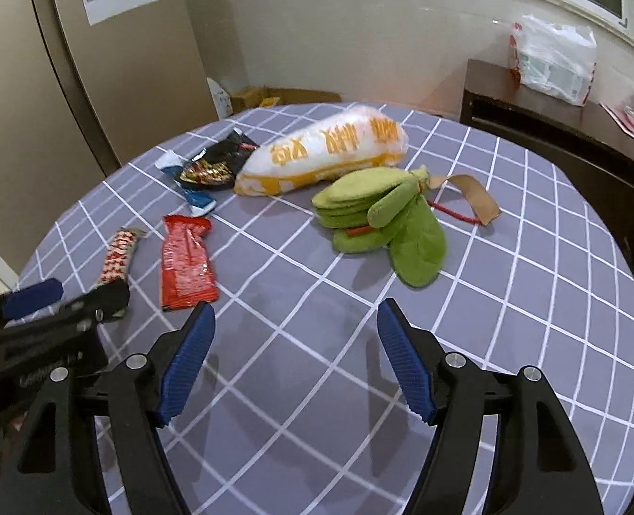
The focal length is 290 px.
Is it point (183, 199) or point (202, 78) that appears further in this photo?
point (202, 78)

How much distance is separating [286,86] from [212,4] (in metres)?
0.576

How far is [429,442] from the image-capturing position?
9.9cm

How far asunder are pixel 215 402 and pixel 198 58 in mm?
1037

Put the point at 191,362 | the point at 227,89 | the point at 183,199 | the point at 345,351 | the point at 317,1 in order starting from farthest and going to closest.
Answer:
1. the point at 227,89
2. the point at 317,1
3. the point at 183,199
4. the point at 345,351
5. the point at 191,362

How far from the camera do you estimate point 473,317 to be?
133 millimetres

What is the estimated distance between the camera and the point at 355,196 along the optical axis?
157 millimetres

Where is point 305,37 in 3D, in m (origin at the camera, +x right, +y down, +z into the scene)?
(-0.031, -0.863, 0.895)

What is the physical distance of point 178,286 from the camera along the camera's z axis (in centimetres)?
15.4

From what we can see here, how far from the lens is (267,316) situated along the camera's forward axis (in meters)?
0.146

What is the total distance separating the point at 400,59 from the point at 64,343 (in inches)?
43.68

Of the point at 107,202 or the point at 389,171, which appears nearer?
the point at 389,171

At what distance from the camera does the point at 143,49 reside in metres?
0.556

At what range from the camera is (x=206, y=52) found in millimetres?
1115

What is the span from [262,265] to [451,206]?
0.131 m

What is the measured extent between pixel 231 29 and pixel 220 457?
1464 millimetres

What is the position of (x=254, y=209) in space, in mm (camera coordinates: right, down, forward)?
(-44, -33, 197)

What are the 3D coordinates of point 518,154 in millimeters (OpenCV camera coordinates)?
(196, -92, 214)

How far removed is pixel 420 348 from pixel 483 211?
12.6 centimetres

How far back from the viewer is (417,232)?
0.527 feet

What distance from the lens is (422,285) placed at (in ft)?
0.486

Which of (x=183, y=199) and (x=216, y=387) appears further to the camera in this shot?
(x=183, y=199)

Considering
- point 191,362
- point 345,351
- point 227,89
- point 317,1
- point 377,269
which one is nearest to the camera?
point 191,362
